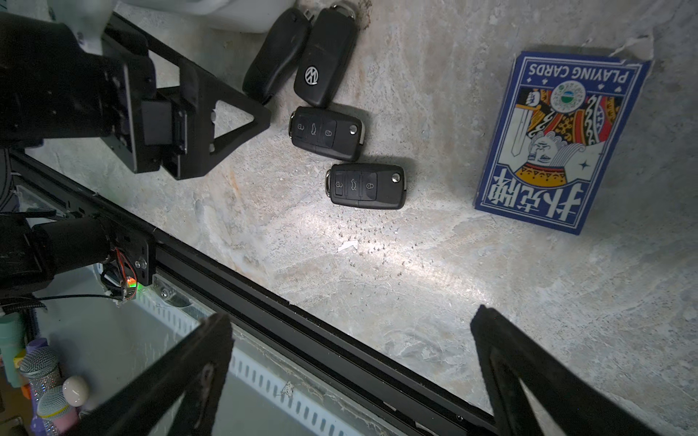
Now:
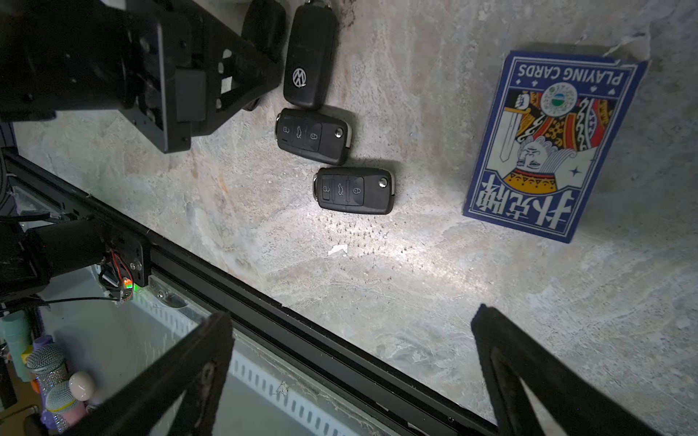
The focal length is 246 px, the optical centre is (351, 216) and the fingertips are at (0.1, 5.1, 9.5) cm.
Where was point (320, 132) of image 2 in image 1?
[334, 128]
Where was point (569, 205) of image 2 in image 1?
[579, 198]
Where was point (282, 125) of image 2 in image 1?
[296, 122]
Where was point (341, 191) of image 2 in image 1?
[354, 186]
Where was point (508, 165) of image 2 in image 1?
[519, 159]
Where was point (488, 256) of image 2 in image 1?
[498, 251]
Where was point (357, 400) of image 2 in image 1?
[364, 400]
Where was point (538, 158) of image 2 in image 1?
[548, 152]
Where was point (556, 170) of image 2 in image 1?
[566, 164]
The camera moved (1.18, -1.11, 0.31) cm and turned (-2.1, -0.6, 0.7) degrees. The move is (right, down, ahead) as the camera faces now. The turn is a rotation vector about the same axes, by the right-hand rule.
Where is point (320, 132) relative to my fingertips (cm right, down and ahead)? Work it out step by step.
Same point in image 1: (334, 128)
Lens distortion: small
With the camera's turn undone = (334, 128) rotated by (2.1, 0.6, -0.7) degrees = (335, 118)
Shift in x = 335 - 320 = 15 px
Pixels from centre = 335 - 351 = -16 px
Depth = (focal length * move right - pixels from centre * move ahead) / shift = (246 * 1.18 - (-16) * 0.31) / 15 = (290.28 - (-4.96)) / 15 = 295.24 / 15 = 19.7 cm
Right of the camera ~ -2.5 cm
Down from the camera ~ -6.3 cm
From the fingertips = (right, down, depth) - fingertips = (-2.5, -6.3, 19.7) - (0.1, 5.1, 9.5) = (-2.6, -11.4, 10.2) cm
Between the fingers? no
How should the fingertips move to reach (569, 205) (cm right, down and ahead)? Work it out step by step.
Same point in image 1: (579, 198)
Lens distortion: small
With the camera's turn undone = (579, 198) rotated by (2.1, 0.6, -0.7) degrees = (584, 186)
Shift in y = 186 - 205 = -19 px
Pixels from centre = 186 - 216 = -30 px
Depth = (focal length * move down - pixels from centre * move ahead) / shift = (246 * (-1.11) - (-30) * 0.31) / (-19) = (-273.06 - (-9.3)) / (-19) = -263.76 / (-19) = 13.9 cm
Right of the camera = (x - centre x) * depth / focal length = (569 - 351) * 13.9 / 246 = 12.3 cm
Down from the camera = (y - centre y) * depth / focal length = (205 - 216) * 13.9 / 246 = -0.6 cm
From the fingertips = (right, down, depth) - fingertips = (12.3, -0.6, 13.9) - (0.1, 5.1, 9.5) = (12.2, -5.7, 4.4) cm
Between the fingers? no
